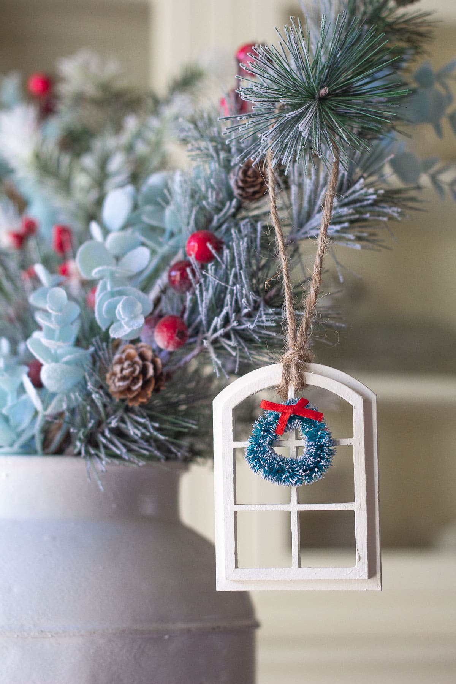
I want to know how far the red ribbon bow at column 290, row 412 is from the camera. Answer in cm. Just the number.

42.6

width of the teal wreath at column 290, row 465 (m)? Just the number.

0.039

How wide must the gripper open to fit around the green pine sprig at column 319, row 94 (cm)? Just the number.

7.9

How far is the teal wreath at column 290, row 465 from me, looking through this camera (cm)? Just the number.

42.7

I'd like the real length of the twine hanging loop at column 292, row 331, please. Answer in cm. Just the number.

11.3

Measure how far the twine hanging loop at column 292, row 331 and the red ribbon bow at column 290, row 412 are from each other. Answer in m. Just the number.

0.036

